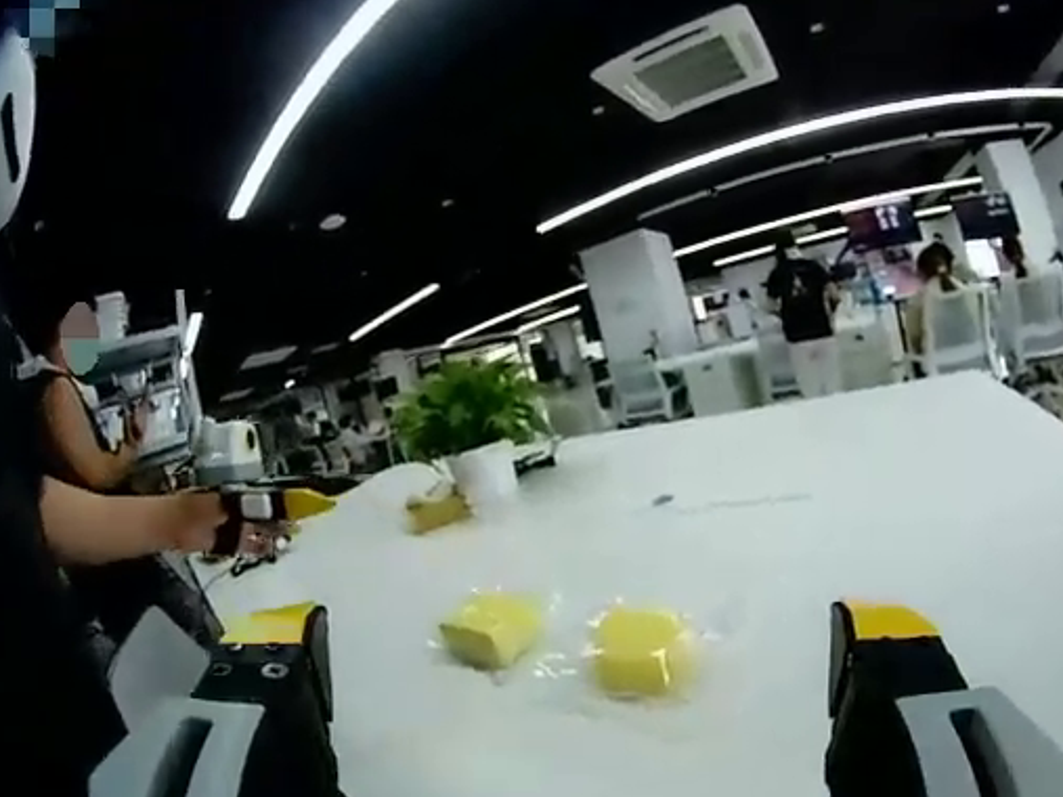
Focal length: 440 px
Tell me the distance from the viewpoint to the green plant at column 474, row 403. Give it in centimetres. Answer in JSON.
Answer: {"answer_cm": 91.9}
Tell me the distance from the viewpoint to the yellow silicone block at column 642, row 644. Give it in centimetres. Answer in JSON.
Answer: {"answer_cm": 29.7}
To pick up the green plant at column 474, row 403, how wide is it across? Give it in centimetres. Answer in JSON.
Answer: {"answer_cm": 18.4}
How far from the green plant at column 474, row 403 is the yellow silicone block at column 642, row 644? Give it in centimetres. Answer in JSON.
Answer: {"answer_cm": 70.4}
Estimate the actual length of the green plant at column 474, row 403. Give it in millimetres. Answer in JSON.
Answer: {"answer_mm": 345}
